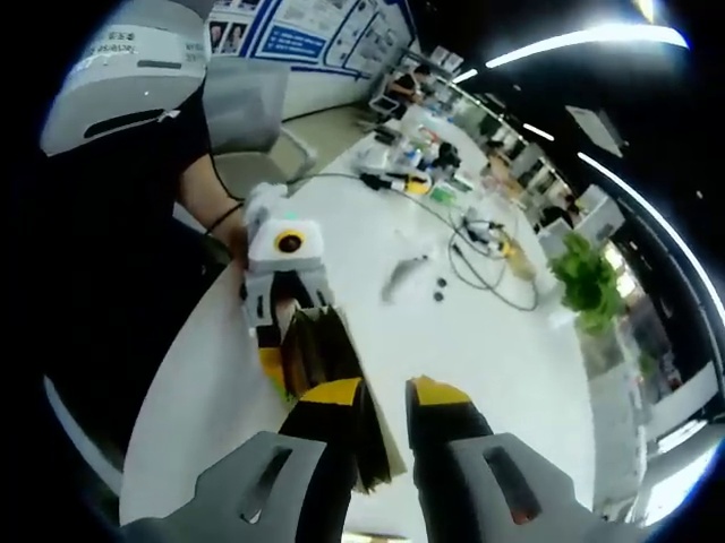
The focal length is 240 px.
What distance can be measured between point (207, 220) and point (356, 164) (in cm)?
48.4

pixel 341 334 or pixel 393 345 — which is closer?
pixel 341 334

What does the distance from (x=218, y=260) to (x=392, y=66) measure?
6030 millimetres

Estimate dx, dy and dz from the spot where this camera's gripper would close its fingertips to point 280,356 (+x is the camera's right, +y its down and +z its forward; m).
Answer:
(-0.099, 0.019, 0.060)

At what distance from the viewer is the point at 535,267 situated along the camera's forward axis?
90.5 centimetres

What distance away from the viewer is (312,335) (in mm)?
139

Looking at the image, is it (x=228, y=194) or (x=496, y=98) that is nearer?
(x=228, y=194)

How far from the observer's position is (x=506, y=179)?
125.0cm

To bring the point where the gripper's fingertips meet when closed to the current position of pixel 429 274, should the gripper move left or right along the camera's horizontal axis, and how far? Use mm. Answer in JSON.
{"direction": "right", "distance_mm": 93}

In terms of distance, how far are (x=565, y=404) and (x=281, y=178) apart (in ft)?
4.760

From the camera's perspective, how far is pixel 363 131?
351.5 cm

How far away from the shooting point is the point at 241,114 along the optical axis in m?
0.805

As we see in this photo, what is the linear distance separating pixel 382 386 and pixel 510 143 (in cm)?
632.8

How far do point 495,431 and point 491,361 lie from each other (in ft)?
0.497

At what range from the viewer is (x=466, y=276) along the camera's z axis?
0.575 metres

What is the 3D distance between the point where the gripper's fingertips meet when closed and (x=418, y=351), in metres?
0.257

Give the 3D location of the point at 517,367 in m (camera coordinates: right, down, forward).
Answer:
(0.320, 0.223, 0.467)

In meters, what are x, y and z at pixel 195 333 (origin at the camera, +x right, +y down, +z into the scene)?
(-0.222, 0.073, 0.218)

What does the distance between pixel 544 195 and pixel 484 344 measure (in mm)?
5981

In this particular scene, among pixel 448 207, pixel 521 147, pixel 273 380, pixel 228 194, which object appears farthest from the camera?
pixel 521 147

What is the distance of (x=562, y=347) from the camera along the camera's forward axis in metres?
0.658

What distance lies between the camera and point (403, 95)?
3133 mm

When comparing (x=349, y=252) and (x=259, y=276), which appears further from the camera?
(x=349, y=252)

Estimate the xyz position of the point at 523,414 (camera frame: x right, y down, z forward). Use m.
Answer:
(0.312, 0.311, 0.386)

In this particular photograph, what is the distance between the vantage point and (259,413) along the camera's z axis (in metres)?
0.208

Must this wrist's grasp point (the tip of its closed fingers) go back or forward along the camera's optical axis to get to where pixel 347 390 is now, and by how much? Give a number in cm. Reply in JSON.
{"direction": "back", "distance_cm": 3.4}

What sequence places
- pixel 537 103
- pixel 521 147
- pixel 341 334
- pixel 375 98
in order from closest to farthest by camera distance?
pixel 341 334
pixel 375 98
pixel 537 103
pixel 521 147
